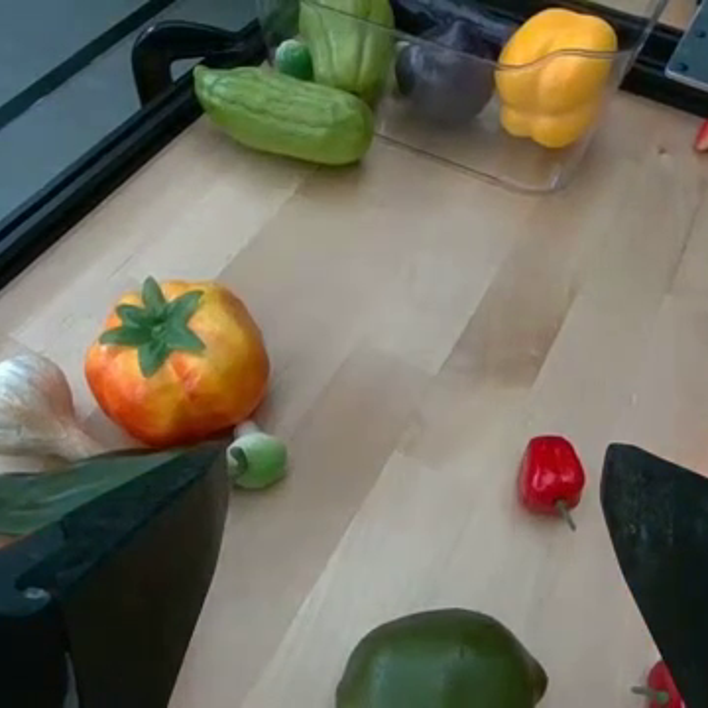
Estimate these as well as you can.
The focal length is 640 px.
If you stood facing the lens, would the garlic bulb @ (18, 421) be on your right compared to the green fruit @ (439, 659)?
Answer:
yes
If x runs from the photo's left edge rightward, is the green fruit @ (439, 659)'s x minus the garlic bulb's x negative?
Answer:
no
Because of the orange tomato @ (176, 366), which side of the frame is the safe lane, right or left?
Answer:
right
To remove the orange tomato @ (176, 366) from the shot by discarding one half, left or right, which half goes?
Answer:
left
